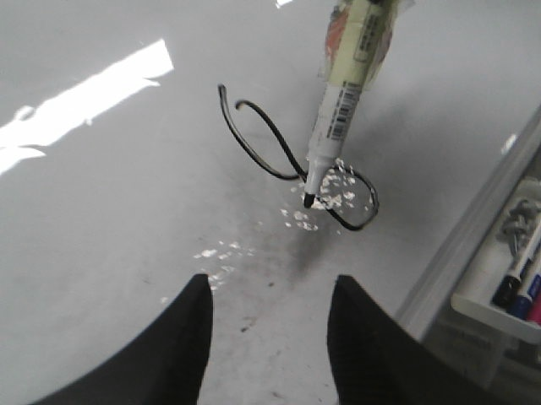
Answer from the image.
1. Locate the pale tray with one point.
(507, 288)
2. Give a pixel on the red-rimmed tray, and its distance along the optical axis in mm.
no red-rimmed tray in view
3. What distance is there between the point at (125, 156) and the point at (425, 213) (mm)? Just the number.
190
